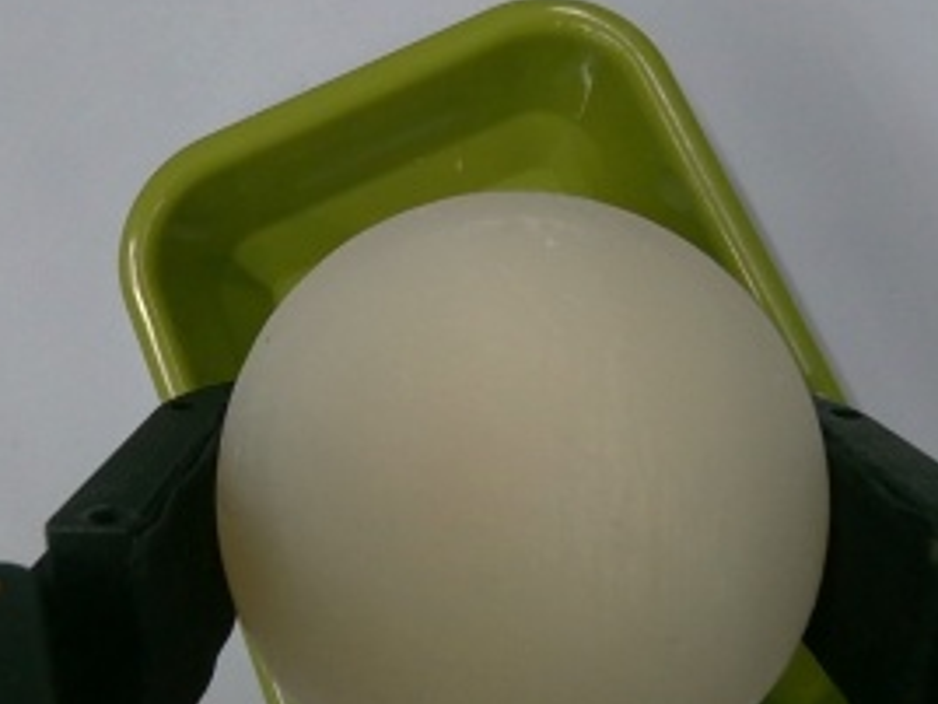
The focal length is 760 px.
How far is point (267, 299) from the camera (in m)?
0.143
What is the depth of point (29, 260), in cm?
16.3
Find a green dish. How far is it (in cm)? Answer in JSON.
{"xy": [526, 103], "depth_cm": 13.3}
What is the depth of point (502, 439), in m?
0.067
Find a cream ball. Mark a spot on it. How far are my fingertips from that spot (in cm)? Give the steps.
Where the fingertips would meet: pixel (485, 418), depth ≈ 11.2 cm
Cream ball: pixel (523, 485), depth ≈ 6.6 cm
Forward = object depth - fingertip depth = 6.6 - 11.2 = -4.6 cm
Right of the fingertips ≈ 0.0 cm
Down from the fingertips ≈ 0.3 cm
Straight-line distance = √(forward² + right² + down²) = √((-4.6)² + 0.0² + 0.3²) = 4.6 cm
